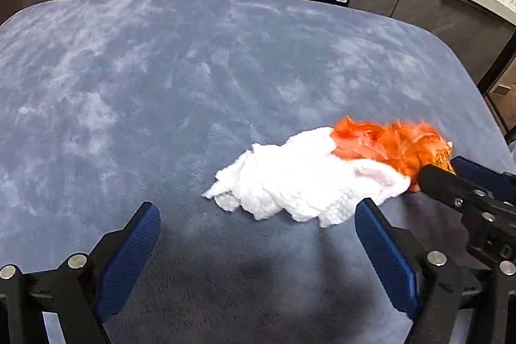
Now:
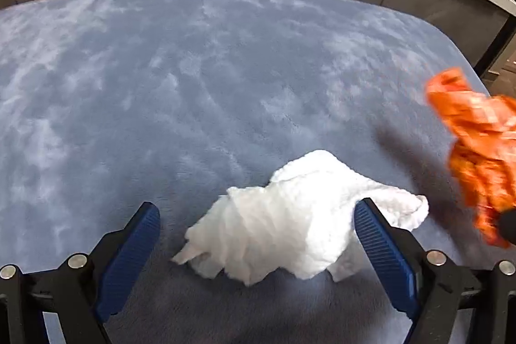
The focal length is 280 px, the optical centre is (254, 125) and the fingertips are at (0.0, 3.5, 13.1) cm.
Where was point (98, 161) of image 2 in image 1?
[143, 125]
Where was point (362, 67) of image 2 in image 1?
[362, 66]
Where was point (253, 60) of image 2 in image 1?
[271, 56]
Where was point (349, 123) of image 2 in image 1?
[347, 108]
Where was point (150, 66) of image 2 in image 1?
[187, 56]
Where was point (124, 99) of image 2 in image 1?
[166, 80]
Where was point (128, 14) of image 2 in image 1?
[165, 14]
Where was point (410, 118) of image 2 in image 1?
[401, 108]
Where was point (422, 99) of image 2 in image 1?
[413, 94]
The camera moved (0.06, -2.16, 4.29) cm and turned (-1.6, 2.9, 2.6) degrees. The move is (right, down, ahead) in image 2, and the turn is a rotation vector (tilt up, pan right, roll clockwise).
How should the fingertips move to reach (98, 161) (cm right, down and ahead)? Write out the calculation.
In image 1: (143, 125)
Lens distortion: too large to triangulate
Depth by eye ≈ 13.9 cm
Right of the camera ≈ -8.8 cm
Down from the camera ≈ 2.0 cm
Offset = (right, down, depth) - fingertips = (-8.8, 2.0, 13.9) - (0.0, 3.5, 13.1) = (-8.8, -1.5, 0.8) cm
Between the fingers? no
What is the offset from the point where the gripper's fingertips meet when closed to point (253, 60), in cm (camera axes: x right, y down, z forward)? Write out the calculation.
In image 1: (271, 56)
Lens distortion: small
Without the rotation = (271, 56) rotated by (1.6, -2.9, -2.6) degrees = (254, 47)
Parallax in y = 47 - 60 = -13 px
Pixels from centre = 47 - 125 = -78 px
Depth = (focal length · move down - pixels from centre · move ahead) / parallax = (280 · (-2.16) - (-78) · 4.29) / (-13) = (-604.8 - (-334.62)) / (-13) = -270.18 / (-13) = 20.8 cm
Right of the camera = (x - centre x) · depth / focal length = (253 - 254) · 20.8 / 280 = -0.1 cm
Down from the camera = (y - centre y) · depth / focal length = (60 - 125) · 20.8 / 280 = -4.8 cm
Offset = (right, down, depth) - fingertips = (-0.1, -4.8, 20.8) - (0.0, 3.5, 13.1) = (-0.1, -8.3, 7.7) cm
Between the fingers? no
